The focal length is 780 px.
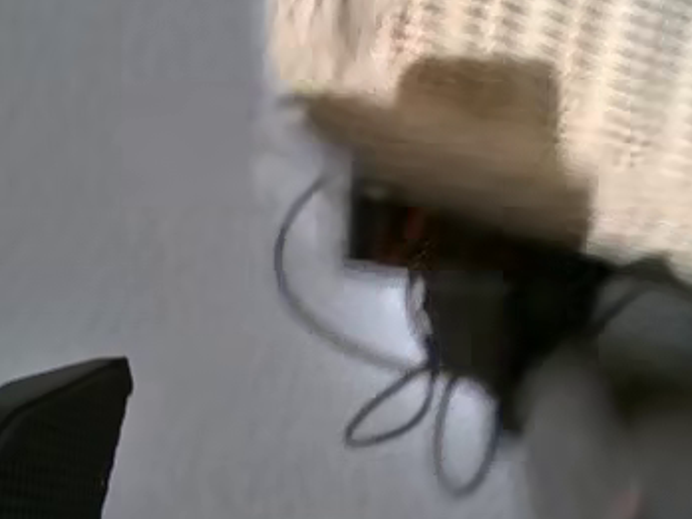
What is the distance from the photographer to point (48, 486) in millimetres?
88

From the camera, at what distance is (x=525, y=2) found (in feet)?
0.842

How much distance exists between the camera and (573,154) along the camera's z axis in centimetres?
26.1

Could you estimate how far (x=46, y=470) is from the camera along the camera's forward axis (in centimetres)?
8.8

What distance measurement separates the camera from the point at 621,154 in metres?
0.262

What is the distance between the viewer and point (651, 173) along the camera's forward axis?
262 mm
